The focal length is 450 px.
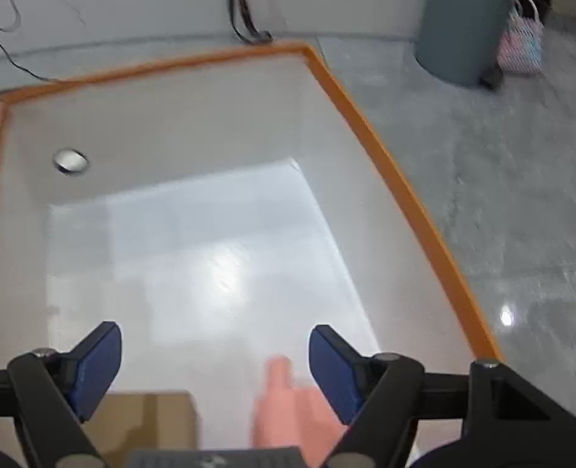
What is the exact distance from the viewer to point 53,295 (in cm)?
28.3

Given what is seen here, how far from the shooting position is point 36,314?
0.25m

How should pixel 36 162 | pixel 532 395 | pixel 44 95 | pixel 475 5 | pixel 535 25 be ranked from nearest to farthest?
pixel 532 395, pixel 44 95, pixel 36 162, pixel 475 5, pixel 535 25

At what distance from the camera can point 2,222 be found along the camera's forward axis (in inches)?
8.95

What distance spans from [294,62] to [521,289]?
72.0cm

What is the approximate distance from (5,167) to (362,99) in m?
0.98

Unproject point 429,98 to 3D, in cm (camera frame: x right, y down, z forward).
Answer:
(37.9, -34.7, 113.9)

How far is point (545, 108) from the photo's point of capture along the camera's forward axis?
3.896ft

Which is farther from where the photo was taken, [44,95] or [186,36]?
[186,36]

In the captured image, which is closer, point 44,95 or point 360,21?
point 44,95

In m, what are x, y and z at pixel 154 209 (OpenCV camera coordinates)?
(-0.099, -0.018, 0.335)

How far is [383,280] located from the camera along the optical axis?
26.3cm

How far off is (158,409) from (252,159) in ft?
0.69

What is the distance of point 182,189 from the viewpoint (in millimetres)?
348

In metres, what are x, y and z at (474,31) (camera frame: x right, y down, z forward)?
(0.509, -0.519, 1.065)

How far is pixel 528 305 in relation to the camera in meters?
0.80

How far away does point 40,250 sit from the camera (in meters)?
0.29

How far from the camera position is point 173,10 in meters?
1.16

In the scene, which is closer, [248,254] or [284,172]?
[248,254]

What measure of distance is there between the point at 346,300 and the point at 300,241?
55 mm

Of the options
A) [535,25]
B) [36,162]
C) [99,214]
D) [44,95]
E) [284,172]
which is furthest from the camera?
[535,25]

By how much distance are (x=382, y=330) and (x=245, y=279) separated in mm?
98

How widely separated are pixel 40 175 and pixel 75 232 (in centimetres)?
5.0
